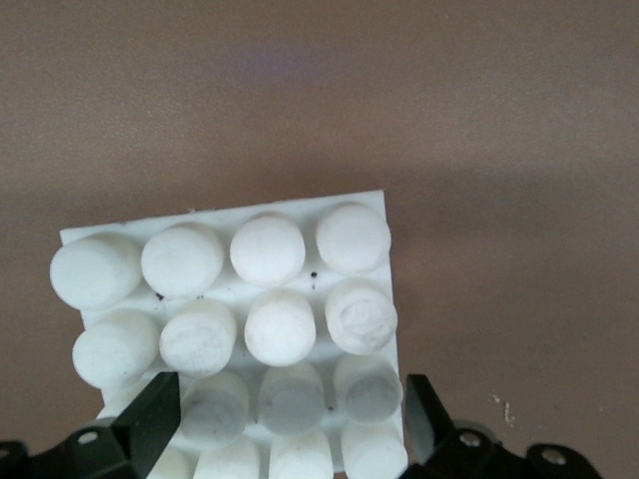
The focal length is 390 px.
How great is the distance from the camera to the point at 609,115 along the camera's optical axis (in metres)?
0.16

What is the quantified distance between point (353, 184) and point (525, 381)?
0.12m

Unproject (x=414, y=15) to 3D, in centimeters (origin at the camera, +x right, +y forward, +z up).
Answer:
(3.6, 14.8, 8.7)

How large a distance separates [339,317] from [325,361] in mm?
34

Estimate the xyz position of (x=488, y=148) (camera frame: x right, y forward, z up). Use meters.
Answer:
(0.069, 0.160, 0.039)

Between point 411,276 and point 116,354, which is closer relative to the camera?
point 116,354

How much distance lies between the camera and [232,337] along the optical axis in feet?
0.49

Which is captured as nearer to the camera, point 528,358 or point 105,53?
point 105,53

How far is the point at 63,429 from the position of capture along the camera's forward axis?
0.551 ft

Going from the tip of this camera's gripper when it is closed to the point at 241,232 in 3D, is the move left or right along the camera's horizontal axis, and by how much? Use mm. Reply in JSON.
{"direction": "left", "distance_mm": 18}

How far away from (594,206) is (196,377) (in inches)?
7.24

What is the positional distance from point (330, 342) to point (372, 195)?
6.6 centimetres

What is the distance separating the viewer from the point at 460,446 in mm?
101

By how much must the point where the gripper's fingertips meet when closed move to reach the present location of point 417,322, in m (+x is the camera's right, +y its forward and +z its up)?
(0.054, 0.009, 0.023)

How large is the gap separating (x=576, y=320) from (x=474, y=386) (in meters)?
0.06

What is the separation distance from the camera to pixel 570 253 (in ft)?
0.56

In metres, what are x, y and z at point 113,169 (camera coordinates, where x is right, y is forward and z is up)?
(-0.081, 0.150, 0.028)

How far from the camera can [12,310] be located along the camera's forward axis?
15.7 centimetres

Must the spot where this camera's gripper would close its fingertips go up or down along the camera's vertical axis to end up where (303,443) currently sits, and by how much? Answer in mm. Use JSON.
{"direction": "down", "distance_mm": 27}

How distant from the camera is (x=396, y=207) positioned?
0.16 meters

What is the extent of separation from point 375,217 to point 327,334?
0.187ft

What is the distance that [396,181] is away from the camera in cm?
16.0

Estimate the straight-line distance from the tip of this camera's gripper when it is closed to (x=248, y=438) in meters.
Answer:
0.04

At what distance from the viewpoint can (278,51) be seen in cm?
14.7

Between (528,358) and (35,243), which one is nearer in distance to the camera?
(35,243)
